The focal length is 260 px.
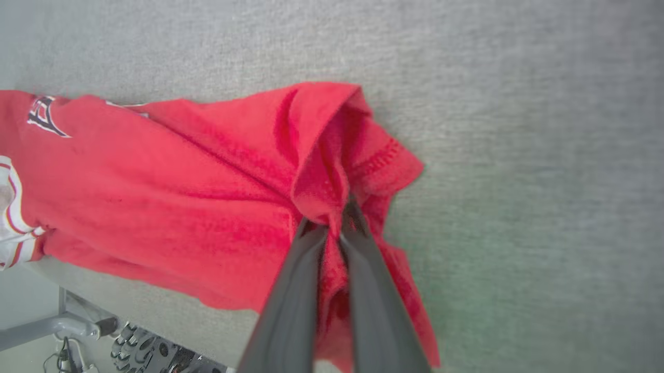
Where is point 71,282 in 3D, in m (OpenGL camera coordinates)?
(-0.258, -0.097, -0.238)

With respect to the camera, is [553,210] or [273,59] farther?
[273,59]

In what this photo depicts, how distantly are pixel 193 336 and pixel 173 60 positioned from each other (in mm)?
177

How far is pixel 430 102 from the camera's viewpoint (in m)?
0.099

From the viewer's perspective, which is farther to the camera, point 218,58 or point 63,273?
point 63,273

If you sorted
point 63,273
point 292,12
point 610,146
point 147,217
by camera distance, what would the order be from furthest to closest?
point 63,273
point 147,217
point 292,12
point 610,146

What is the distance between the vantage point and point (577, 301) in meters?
0.086

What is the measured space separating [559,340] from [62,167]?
0.318 meters

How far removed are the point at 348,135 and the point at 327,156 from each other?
0.043 ft

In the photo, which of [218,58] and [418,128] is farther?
[218,58]

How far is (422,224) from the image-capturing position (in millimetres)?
102

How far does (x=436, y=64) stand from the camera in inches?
3.83

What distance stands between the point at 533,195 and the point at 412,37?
7.5 centimetres

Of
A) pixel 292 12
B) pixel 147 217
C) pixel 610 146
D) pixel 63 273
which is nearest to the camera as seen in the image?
pixel 610 146

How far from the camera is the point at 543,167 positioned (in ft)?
0.285

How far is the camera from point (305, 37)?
0.117 m

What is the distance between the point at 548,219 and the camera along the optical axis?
0.286 ft

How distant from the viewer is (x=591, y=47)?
8.0 centimetres

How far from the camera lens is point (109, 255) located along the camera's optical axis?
0.181 metres

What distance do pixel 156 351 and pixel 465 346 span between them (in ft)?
1.983

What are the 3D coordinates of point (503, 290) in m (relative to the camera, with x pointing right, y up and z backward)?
(0.066, -0.040, -0.094)

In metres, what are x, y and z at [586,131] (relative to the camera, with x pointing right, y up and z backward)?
(0.087, 0.018, -0.082)

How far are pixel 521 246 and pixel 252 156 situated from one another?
0.401 feet
